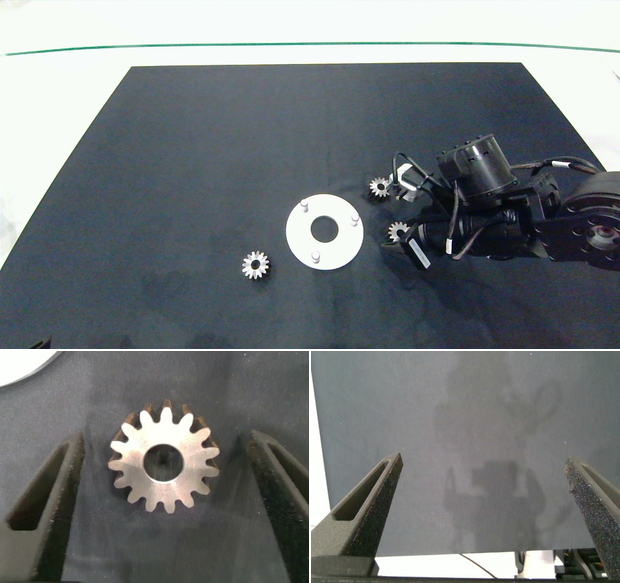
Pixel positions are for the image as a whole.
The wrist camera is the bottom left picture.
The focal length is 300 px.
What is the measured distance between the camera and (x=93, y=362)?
124 mm

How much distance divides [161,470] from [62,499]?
2.21 inches

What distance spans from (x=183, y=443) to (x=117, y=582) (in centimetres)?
9.1

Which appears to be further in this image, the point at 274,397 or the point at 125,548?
the point at 125,548

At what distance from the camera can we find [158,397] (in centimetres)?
12.7

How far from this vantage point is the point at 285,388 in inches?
4.85

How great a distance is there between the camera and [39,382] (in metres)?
0.128

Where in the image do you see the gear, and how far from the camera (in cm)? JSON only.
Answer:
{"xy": [164, 464], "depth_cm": 13.3}

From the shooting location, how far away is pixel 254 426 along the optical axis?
129mm

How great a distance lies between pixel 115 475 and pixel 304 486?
0.079 m

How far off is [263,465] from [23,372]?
0.340 ft

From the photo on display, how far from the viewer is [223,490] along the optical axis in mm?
139

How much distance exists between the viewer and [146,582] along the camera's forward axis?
159mm

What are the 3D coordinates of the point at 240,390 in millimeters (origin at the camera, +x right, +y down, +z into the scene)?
(36, -32, 124)

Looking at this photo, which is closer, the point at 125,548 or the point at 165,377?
the point at 165,377

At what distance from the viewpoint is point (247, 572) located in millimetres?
153

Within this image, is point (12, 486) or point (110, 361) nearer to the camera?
point (110, 361)

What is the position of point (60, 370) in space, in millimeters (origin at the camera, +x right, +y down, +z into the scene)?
(-41, -42, 126)
